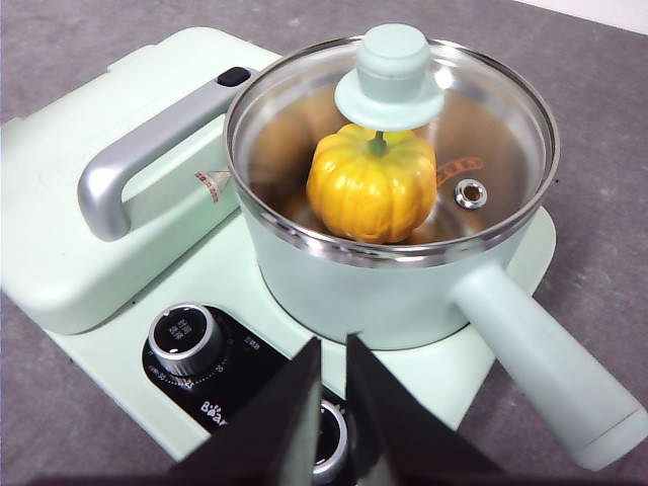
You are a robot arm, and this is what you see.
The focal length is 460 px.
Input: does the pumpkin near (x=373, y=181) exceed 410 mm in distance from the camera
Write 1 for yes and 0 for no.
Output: 0
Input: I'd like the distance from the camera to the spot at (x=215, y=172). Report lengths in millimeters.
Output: Approximately 289 mm.
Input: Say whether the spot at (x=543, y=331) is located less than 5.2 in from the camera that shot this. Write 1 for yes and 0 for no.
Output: 0
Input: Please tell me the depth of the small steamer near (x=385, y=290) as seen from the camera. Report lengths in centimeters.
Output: Around 19.9 cm.
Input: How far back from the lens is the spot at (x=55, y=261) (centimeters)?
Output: Estimated at 25.0 cm.
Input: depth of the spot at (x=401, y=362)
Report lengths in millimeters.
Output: Maybe 243 mm.
